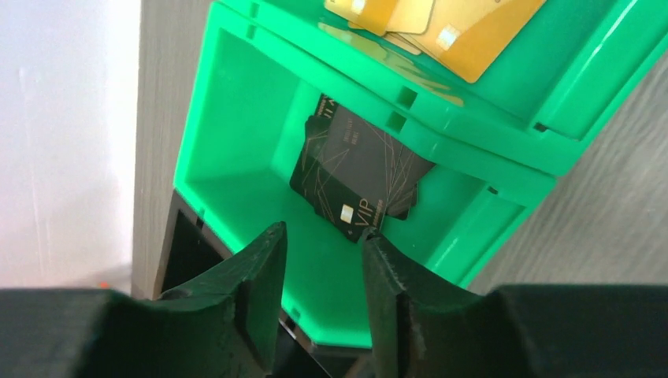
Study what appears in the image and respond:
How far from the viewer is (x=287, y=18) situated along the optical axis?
0.450 ft

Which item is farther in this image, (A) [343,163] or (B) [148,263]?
(B) [148,263]

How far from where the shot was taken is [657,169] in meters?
0.143

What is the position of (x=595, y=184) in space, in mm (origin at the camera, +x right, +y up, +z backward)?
(123, 4, -156)

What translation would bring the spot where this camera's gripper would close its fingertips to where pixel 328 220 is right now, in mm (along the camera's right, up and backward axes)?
(2, -1, -92)

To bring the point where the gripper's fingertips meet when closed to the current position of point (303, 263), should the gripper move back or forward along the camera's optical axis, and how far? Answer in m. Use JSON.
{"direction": "forward", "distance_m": 0.051}

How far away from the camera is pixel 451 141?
0.115 metres

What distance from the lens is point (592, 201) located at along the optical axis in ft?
0.516

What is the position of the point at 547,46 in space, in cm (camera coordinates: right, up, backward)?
(9.9, 6.6, -15.3)

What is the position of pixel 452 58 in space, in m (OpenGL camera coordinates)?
(0.061, 0.067, -0.168)

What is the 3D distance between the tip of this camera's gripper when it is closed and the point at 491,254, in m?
0.078

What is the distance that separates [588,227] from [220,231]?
193 millimetres

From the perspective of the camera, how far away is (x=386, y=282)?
0.085m

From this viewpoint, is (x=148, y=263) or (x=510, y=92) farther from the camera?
(x=148, y=263)

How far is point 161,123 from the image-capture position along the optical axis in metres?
0.371

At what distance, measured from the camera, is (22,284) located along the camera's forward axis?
0.421 m

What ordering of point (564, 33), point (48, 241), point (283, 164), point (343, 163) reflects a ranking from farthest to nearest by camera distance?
point (48, 241)
point (283, 164)
point (343, 163)
point (564, 33)

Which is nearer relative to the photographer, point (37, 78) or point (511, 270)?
point (511, 270)

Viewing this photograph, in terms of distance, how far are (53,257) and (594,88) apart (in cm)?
56.2

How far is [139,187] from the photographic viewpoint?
0.432 meters

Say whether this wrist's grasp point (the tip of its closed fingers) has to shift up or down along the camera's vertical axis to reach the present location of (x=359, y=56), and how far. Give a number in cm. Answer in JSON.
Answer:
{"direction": "up", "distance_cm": 6.7}

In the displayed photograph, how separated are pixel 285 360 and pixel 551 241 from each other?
8.67 inches

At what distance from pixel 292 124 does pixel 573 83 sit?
0.171 meters

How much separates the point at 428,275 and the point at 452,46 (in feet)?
0.417

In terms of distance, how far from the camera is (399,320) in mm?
68

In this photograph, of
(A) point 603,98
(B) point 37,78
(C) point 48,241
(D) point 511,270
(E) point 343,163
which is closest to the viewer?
(A) point 603,98

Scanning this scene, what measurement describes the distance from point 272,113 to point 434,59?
0.110m
